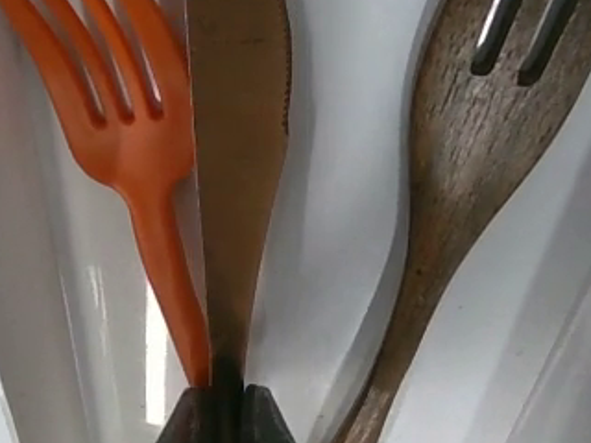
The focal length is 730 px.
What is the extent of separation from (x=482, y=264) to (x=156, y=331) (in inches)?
2.60

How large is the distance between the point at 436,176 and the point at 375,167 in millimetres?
11

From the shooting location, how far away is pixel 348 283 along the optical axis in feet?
0.459

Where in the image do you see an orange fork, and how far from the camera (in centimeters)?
(111, 58), 10.7 centimeters

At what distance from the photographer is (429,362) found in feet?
0.498

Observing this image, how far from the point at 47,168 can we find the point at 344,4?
0.057m

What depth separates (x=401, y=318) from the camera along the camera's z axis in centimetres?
13.4

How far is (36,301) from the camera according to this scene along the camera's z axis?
131mm

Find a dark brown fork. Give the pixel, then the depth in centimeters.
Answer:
(490,95), 11.2 centimeters

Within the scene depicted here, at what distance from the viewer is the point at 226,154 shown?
0.365 ft

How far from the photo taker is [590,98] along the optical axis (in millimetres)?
117

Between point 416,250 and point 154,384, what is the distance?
0.222 feet

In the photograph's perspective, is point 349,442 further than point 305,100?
Yes

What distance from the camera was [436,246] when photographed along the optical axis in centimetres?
12.5

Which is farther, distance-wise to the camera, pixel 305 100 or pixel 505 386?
pixel 505 386

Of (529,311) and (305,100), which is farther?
(529,311)

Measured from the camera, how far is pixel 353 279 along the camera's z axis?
0.139 m

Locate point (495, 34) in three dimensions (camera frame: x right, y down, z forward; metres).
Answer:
(0.028, -0.026, 0.107)

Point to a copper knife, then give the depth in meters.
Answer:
(235, 76), 0.106 meters

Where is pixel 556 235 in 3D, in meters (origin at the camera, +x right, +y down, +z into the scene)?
(0.047, 0.003, 0.133)
